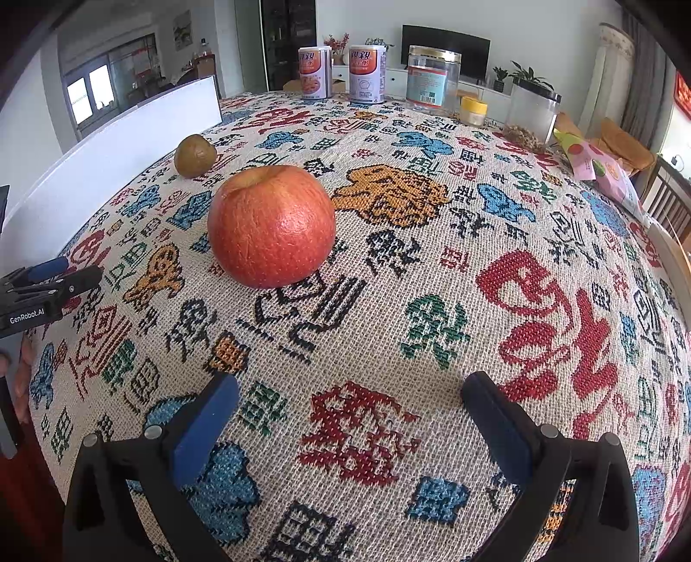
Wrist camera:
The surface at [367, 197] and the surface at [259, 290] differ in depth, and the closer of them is the surface at [259, 290].
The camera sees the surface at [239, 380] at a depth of 4 in.
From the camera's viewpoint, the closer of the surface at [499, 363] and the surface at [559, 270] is the surface at [499, 363].
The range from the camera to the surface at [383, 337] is 5 in.
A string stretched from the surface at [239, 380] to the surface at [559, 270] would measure 8 in.
